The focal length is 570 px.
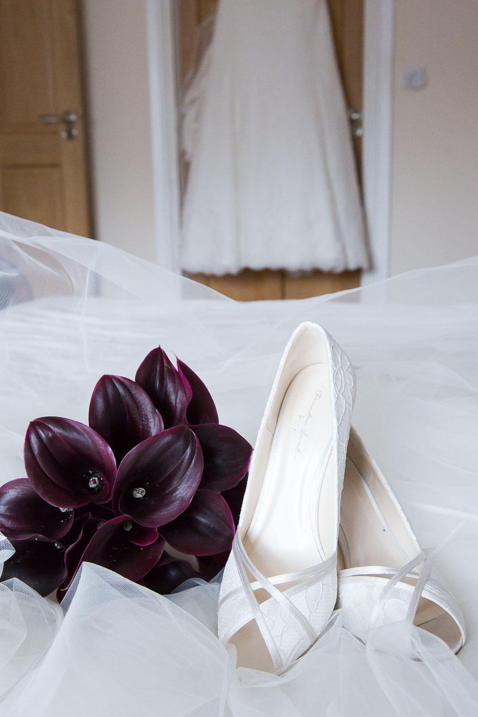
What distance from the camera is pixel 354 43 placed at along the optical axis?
263 cm

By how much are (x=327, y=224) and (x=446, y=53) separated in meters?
0.95

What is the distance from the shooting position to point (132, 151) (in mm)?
2898

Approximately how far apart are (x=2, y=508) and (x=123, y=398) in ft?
0.37

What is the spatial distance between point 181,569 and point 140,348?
394 millimetres

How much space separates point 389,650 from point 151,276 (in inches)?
24.6

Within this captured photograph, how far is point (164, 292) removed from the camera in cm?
85

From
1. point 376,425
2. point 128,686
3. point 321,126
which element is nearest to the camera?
point 128,686

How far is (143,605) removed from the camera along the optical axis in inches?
14.1

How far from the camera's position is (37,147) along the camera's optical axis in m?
2.74

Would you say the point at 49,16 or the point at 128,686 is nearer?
the point at 128,686

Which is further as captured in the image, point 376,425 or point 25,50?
point 25,50

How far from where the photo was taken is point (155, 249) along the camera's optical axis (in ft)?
9.78

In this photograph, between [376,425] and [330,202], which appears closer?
[376,425]

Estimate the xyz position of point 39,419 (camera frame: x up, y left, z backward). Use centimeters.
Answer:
(-4, 14, -40)

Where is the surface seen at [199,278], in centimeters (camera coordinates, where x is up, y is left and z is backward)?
(41, 21, -296)

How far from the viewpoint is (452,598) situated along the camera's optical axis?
382 mm

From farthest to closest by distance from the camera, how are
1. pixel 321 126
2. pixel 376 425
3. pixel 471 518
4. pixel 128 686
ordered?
1. pixel 321 126
2. pixel 376 425
3. pixel 471 518
4. pixel 128 686

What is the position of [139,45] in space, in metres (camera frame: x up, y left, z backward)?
(1.53, 0.49, -2.78)

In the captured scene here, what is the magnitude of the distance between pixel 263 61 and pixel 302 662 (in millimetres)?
2678

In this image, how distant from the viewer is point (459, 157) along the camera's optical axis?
268 cm

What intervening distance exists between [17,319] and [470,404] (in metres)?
0.65

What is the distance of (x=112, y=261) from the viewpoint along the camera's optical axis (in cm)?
82
